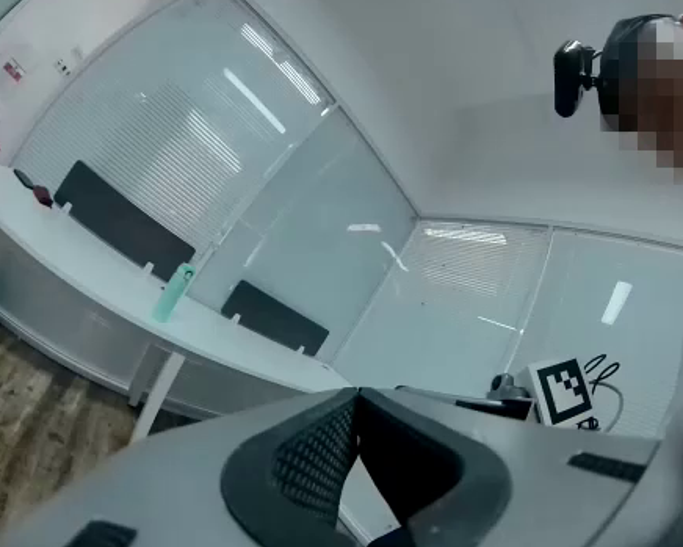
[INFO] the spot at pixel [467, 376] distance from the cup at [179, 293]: 1.50 m
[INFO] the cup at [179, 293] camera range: 0.77 m
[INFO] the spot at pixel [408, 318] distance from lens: 1.72 m
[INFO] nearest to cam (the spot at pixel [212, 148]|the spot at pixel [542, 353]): the spot at pixel [542, 353]
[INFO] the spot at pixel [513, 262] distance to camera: 1.37 m
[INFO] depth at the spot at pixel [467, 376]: 1.22 m
